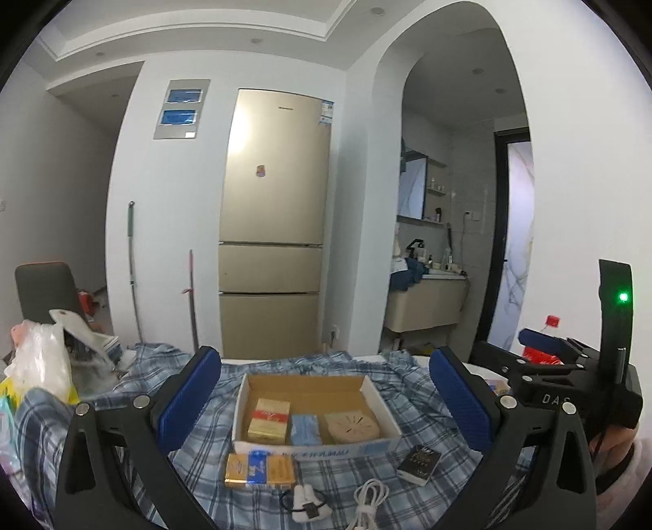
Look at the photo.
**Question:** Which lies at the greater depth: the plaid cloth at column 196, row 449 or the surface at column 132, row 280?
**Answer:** The surface at column 132, row 280

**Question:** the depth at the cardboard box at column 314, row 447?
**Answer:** 0.9 feet

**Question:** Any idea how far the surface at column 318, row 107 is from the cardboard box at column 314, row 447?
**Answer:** 4.6 feet

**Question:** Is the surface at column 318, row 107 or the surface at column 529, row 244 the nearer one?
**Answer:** The surface at column 318, row 107

